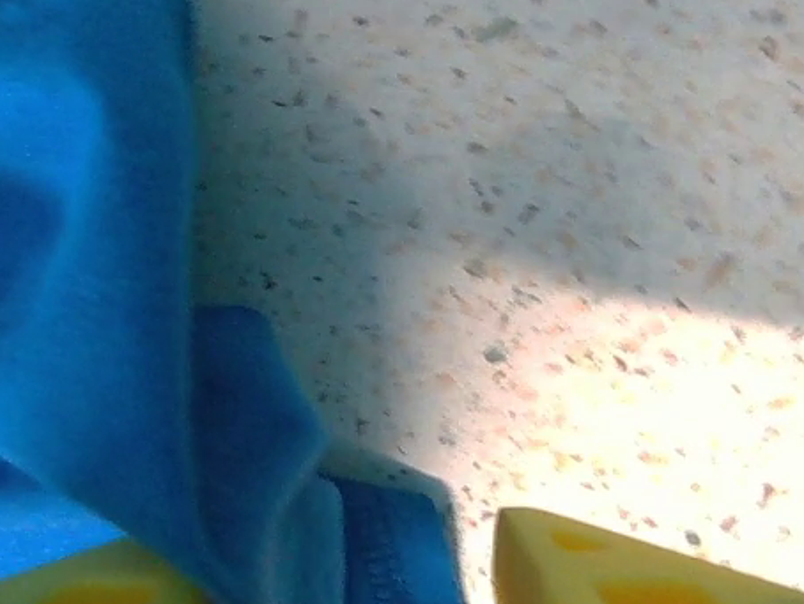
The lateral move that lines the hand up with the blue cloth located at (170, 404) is 2.5 centimetres to the left.
